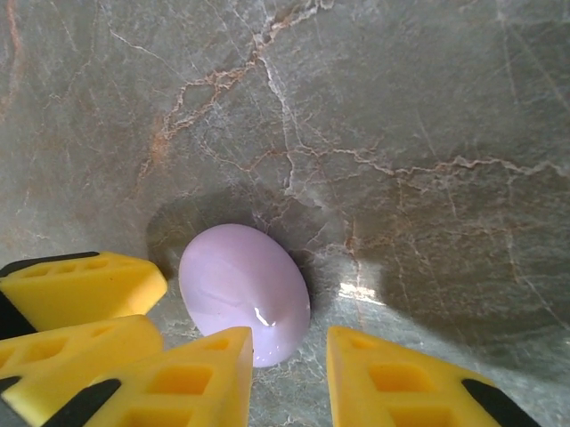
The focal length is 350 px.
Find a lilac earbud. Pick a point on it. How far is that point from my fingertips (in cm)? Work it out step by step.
Where the fingertips would meet: pixel (289, 341), depth ≈ 9.3 cm
Lilac earbud: pixel (240, 279), depth ≈ 10.0 cm
Ahead = object depth − fingertip depth = 10.0 − 9.3 = 0.7 cm
Right of the fingertips ≈ -1.4 cm
Down from the fingertips ≈ -1.5 cm
Straight-line distance = √(ahead² + right² + down²) = √(0.7² + (-1.4)² + (-1.5)²) = 2.2 cm
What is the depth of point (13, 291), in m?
0.137
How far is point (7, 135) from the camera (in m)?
0.224
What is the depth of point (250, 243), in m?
0.104
